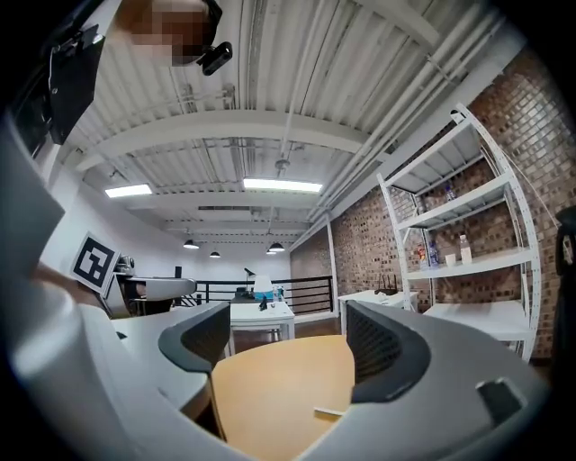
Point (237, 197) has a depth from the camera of 3.00 m.
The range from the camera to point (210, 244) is 4.83 m.
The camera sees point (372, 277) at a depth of 2.09 m.
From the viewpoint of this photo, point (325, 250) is 3.92 m away.
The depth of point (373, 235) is 2.13 m.
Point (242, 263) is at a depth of 4.89 m.
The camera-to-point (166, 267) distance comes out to 3.72 m.
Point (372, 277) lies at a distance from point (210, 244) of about 5.30 m.
